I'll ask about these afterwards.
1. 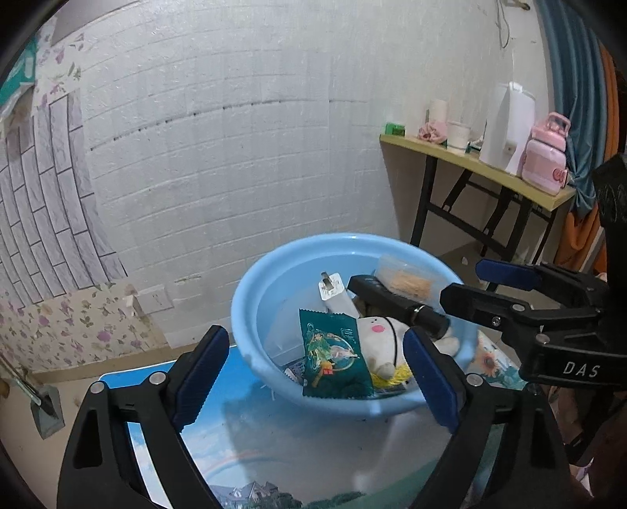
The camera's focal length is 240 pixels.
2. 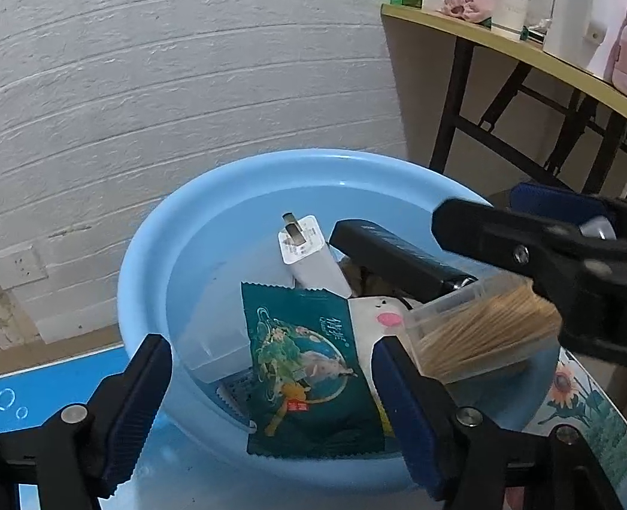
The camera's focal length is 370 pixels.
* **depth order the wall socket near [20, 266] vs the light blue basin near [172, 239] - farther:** The wall socket
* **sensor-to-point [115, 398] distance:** 8cm
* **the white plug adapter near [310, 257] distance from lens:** 20cm
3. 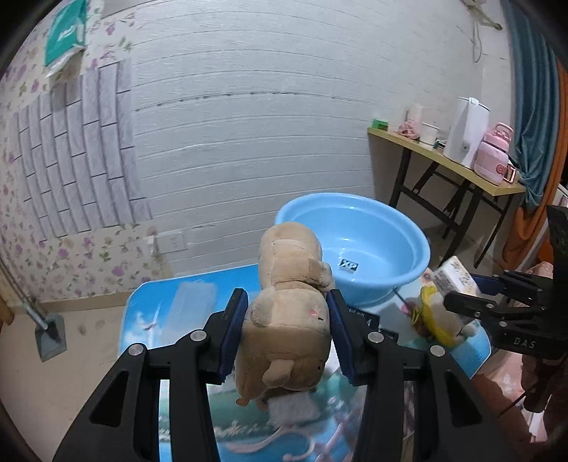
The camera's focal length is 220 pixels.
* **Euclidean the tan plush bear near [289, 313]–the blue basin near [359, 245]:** 37cm
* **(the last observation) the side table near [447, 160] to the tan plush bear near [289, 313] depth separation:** 40cm
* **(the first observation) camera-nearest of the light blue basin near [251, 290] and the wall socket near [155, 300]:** The light blue basin
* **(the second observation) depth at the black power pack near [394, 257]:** 20cm
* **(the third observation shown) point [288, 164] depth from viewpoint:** 78cm
